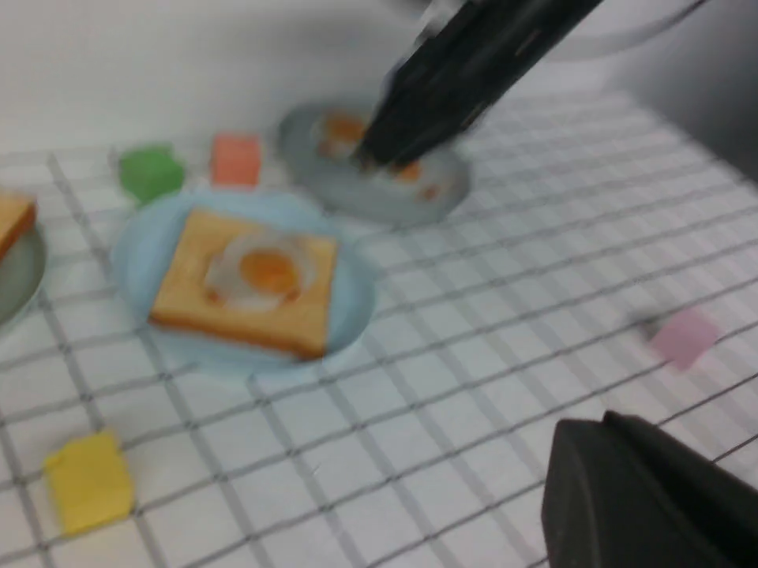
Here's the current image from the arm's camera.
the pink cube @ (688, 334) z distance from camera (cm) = 56
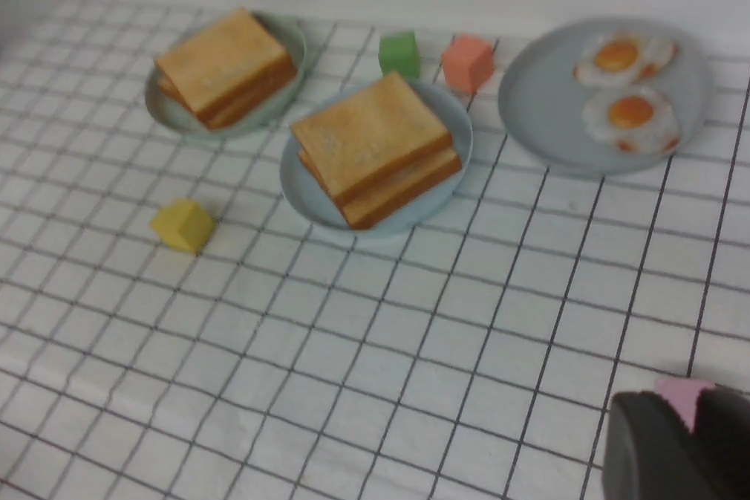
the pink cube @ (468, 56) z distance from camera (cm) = 65
